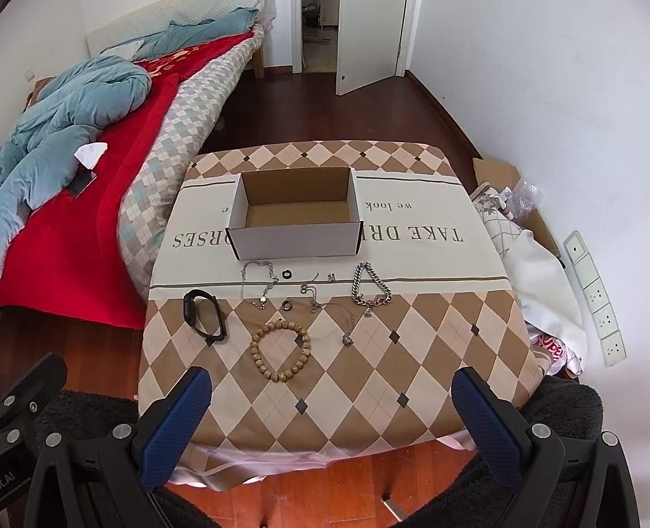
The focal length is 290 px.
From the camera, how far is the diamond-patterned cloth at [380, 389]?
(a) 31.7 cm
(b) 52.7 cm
a
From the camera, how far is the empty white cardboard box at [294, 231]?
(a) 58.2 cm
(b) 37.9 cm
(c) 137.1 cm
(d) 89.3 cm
b
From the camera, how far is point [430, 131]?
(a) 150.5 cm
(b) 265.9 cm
a
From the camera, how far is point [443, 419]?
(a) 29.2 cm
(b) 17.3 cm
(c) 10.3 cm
a
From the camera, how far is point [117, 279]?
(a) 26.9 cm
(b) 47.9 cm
b
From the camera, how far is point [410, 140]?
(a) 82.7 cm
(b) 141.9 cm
b
